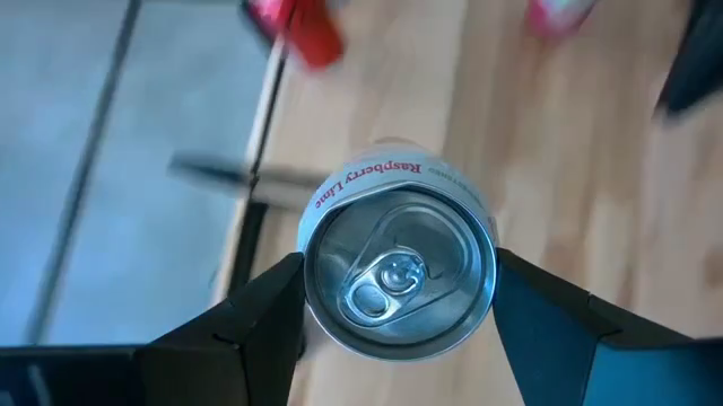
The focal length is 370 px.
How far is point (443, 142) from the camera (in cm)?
37.8
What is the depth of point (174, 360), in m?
0.04
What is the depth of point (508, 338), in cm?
9.0
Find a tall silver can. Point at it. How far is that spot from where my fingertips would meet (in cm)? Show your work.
Where the fingertips would meet: at (397, 269), depth ≈ 11.0 cm
Tall silver can: at (398, 236), depth ≈ 10.2 cm
Forward = object depth − fingertip depth = 10.2 − 11.0 = -0.8 cm
Right of the fingertips ≈ -0.1 cm
Down from the fingertips ≈ -1.1 cm
Distance = √(forward² + right² + down²) = √((-0.8)² + (-0.1)² + (-1.1)²) = 1.4 cm
